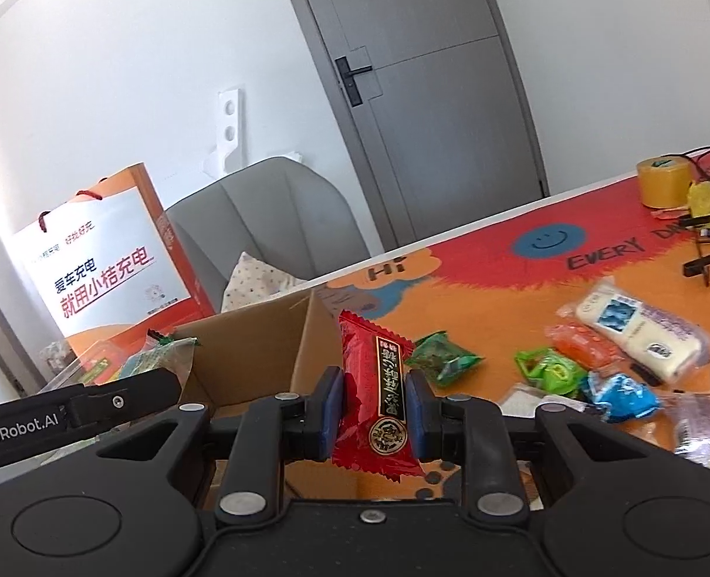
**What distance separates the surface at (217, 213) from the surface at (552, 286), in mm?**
833

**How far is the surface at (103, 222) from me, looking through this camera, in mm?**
481

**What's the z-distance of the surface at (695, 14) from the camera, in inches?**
22.0

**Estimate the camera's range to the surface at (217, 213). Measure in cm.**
102.6

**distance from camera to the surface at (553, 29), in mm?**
1235

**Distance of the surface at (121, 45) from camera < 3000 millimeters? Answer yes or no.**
yes

